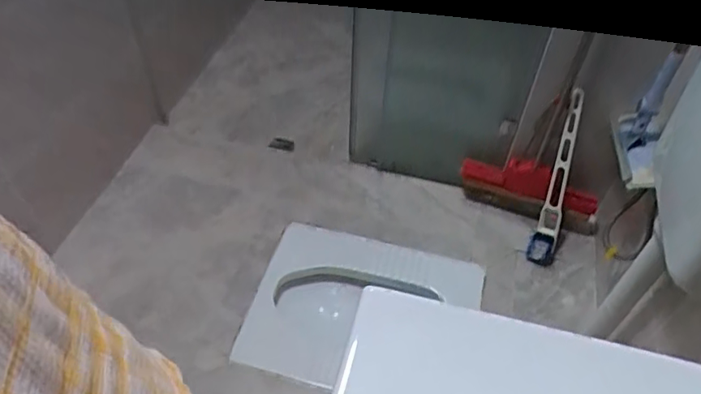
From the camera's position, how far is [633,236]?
4.083 ft

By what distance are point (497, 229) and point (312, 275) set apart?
1.786 ft

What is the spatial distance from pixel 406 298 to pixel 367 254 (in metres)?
1.00

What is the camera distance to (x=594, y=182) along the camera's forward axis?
1449 mm

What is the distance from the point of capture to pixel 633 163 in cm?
115.9

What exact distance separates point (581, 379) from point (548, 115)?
1.03 m

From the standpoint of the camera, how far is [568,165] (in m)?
1.39

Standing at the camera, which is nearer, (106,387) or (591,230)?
(106,387)

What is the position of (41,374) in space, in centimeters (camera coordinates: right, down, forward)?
(-9.4, 5.4, 16.6)

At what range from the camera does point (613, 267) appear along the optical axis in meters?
1.29

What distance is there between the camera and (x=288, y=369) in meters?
1.42

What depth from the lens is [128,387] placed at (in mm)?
211

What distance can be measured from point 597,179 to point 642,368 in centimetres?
110.9

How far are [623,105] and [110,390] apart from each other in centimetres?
136.6

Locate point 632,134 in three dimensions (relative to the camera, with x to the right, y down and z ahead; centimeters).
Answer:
(60.7, -13.5, 117.8)

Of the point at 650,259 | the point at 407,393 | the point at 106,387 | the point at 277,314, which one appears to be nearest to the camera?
the point at 106,387

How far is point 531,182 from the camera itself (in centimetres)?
148.9

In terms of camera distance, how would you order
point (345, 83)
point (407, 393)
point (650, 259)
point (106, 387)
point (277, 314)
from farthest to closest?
1. point (345, 83)
2. point (277, 314)
3. point (650, 259)
4. point (407, 393)
5. point (106, 387)

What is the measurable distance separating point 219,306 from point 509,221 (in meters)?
0.83

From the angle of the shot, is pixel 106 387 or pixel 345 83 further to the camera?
pixel 345 83

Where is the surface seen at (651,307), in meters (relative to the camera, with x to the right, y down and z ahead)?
(0.572, 0.211, 1.042)

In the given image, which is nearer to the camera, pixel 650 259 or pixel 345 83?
pixel 650 259

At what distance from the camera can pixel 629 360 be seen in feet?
1.44
